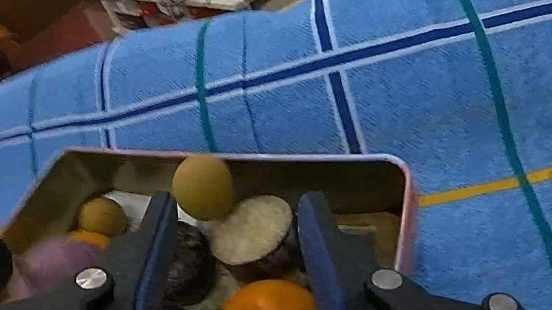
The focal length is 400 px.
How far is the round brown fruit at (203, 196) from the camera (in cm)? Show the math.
Actual span ≈ 2.8 cm
Edge pixels: (196, 154), (207, 220)
Span in the image = √((207 − 196)² + (220 − 154)²) = 67 px
Depth = focal length × actual span ÷ span in the image = 400 × 2.8 ÷ 67 = 16.7 cm
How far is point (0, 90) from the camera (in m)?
0.329
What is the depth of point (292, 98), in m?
0.205
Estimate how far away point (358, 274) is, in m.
0.080
